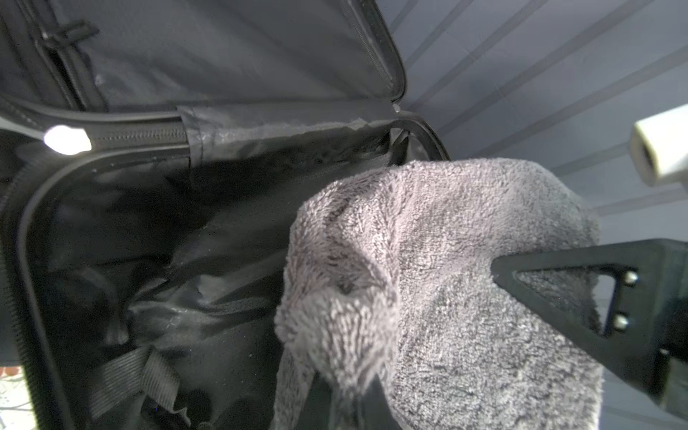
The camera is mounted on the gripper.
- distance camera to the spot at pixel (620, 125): 24.7 cm
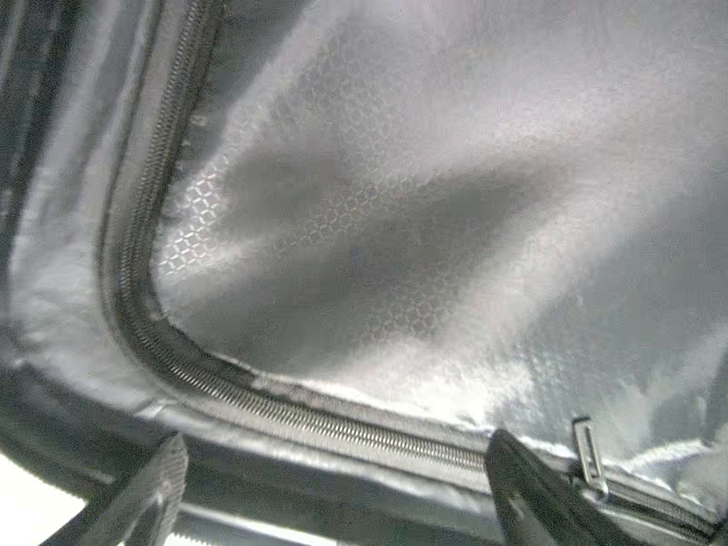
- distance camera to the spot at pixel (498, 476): 9.2 cm
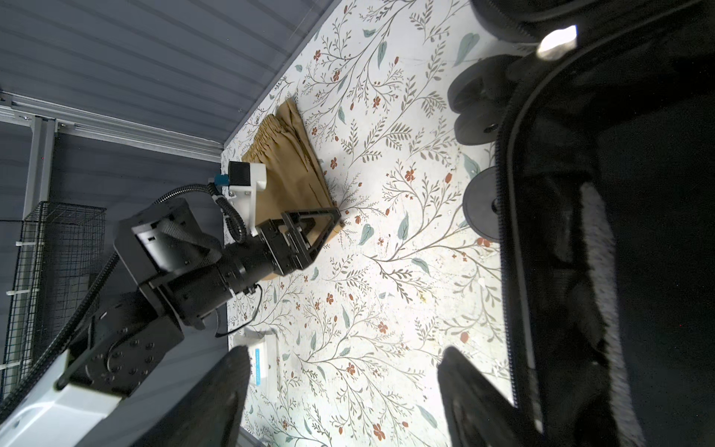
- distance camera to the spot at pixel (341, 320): 37.5 cm
